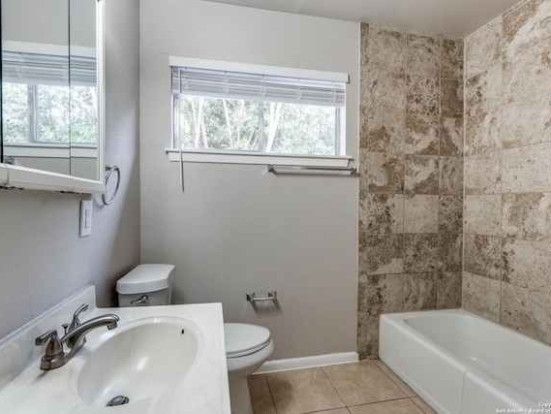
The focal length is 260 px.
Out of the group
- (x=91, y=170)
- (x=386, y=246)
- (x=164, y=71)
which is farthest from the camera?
(x=386, y=246)

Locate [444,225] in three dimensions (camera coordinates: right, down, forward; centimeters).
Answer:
(134, 15, 210)

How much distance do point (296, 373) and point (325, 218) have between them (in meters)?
1.09

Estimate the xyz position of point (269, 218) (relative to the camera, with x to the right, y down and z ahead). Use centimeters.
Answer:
(-4, 8, 183)

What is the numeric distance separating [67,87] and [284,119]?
1.34 meters

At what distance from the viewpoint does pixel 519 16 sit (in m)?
1.77

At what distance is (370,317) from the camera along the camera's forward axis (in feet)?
6.52

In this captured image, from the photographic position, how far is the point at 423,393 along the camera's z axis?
1.57m

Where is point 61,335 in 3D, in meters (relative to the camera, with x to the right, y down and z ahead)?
(-0.69, 0.41, 0.82)

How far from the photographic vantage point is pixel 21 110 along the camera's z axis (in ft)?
2.13

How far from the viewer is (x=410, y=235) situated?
80.0 inches

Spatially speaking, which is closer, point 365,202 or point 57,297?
point 57,297

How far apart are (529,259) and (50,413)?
7.81ft

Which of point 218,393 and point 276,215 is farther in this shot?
point 276,215

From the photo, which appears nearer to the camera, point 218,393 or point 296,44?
point 218,393

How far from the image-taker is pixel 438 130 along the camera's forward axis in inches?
82.0

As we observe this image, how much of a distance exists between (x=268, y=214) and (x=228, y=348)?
861 millimetres

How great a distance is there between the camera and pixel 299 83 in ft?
6.27

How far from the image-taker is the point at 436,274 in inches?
82.3

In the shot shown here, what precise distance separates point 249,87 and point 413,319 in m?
2.05

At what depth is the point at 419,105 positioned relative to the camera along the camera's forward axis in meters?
2.05

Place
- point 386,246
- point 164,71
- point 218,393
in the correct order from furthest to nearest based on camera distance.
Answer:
point 386,246 > point 164,71 > point 218,393

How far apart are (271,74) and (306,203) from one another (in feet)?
3.07
